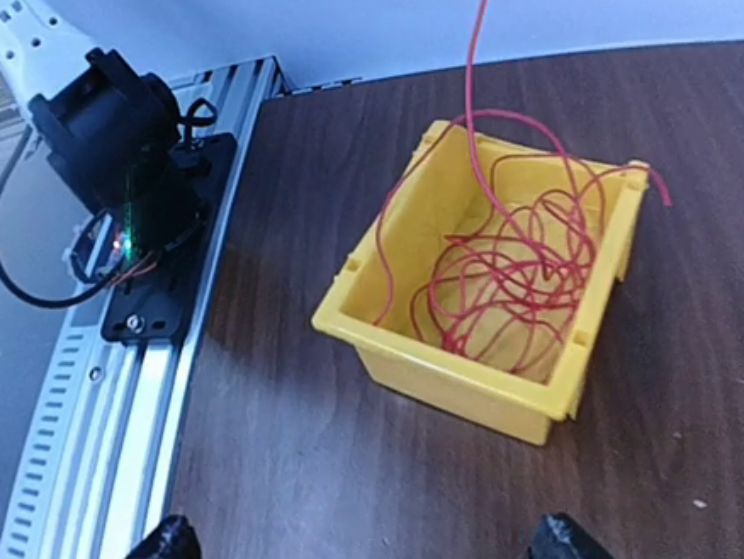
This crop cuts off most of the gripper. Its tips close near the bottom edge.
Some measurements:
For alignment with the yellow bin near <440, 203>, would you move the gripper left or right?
Right.
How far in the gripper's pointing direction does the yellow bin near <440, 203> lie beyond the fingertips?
24.3 centimeters.
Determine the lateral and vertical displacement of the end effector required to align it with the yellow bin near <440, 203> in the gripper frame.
Right 4.5 centimeters, then down 2.2 centimeters.
